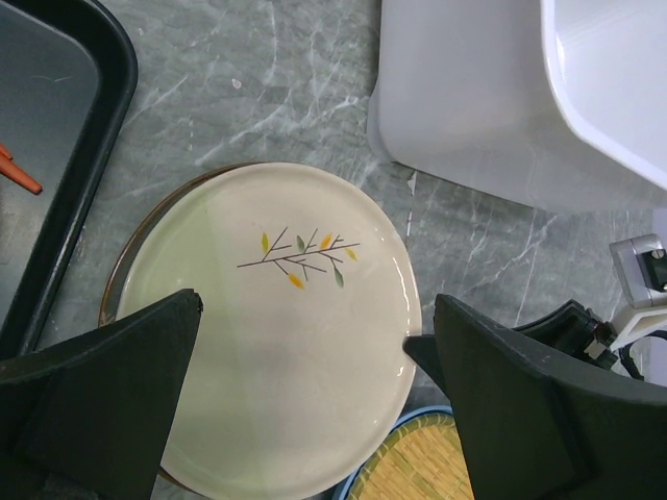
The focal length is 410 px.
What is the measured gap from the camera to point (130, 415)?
0.10 metres

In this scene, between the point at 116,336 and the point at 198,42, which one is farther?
the point at 198,42

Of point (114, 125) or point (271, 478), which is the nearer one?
point (114, 125)

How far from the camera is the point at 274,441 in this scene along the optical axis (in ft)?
0.83

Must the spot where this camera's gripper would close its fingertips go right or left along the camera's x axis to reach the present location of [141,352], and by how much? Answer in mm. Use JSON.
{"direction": "left", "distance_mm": 43}

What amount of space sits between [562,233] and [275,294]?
0.44 meters

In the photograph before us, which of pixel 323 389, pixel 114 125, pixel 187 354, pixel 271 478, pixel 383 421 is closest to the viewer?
pixel 187 354

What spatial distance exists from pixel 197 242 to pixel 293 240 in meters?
0.06

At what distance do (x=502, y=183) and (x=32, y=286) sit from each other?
34.7 centimetres

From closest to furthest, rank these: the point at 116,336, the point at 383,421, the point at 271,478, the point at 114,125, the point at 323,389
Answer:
the point at 116,336 < the point at 114,125 < the point at 271,478 < the point at 323,389 < the point at 383,421

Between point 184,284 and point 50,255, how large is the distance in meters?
0.07

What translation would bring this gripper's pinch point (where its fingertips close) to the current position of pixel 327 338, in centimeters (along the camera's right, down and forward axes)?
(0.3, 4.1, 13.0)

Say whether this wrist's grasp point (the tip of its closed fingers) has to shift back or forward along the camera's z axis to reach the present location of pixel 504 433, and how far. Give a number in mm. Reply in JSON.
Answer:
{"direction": "back", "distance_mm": 62}

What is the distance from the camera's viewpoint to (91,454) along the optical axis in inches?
3.29

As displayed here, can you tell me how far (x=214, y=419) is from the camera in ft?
0.76

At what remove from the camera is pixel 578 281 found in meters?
0.55

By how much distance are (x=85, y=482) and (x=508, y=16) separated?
26.5 centimetres

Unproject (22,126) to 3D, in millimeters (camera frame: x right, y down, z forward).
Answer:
(-161, -66, 210)

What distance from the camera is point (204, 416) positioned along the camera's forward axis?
0.752 ft

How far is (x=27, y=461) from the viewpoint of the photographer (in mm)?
67

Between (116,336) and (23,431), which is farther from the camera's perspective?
(116,336)

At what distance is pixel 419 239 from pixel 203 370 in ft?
0.74

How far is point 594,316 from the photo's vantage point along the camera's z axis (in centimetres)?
24.3

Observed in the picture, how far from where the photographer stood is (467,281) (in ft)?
1.36

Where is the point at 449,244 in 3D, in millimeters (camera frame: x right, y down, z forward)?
(116, -8, 401)

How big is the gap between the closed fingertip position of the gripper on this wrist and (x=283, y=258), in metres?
0.12

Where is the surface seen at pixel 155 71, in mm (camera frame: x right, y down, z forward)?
(-109, -113, 251)
